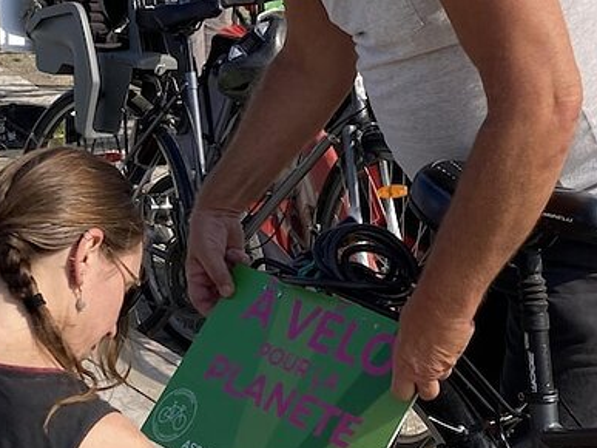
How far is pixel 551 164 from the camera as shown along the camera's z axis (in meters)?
1.99

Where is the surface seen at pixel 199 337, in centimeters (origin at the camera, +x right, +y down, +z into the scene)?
(-17, 20, 257)

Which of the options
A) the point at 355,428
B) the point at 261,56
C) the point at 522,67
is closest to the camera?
the point at 522,67

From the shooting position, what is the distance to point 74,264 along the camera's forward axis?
6.79 ft

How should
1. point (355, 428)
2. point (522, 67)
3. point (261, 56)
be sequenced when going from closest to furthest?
point (522, 67)
point (355, 428)
point (261, 56)

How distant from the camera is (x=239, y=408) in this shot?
2479 mm

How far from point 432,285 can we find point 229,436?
569 mm

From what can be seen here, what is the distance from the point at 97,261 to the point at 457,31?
23.7 inches

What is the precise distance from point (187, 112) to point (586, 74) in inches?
102

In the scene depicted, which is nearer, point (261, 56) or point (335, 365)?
point (335, 365)

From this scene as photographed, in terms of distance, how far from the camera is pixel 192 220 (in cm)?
275

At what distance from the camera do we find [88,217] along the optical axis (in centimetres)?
208

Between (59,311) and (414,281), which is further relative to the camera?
(414,281)

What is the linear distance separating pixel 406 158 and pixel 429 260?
396 mm

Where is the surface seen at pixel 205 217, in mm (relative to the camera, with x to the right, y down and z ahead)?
(-171, -13, 2714)

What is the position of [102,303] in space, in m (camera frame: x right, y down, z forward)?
(-0.28, 0.11, 2.12)

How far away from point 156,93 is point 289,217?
931mm

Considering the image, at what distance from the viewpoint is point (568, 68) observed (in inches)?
77.5

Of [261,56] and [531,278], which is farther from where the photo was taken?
[261,56]

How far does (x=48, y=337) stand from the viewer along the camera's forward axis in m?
2.03

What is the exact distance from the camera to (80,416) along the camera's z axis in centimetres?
193

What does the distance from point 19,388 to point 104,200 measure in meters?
0.32

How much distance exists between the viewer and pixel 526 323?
2.27 metres
